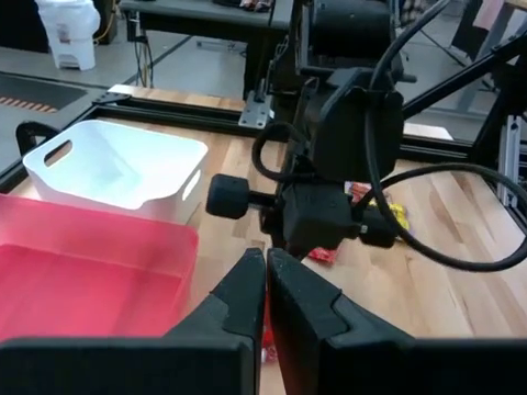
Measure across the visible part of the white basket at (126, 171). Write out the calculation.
True span ≈ 20.8 cm
Opposite edges: (28, 153), (198, 182)
Span in pixels = √((198 − 28)² + (182 − 153)²) = 172 px
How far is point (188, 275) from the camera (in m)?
0.338
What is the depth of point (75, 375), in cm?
3.6
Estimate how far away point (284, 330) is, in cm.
8.2
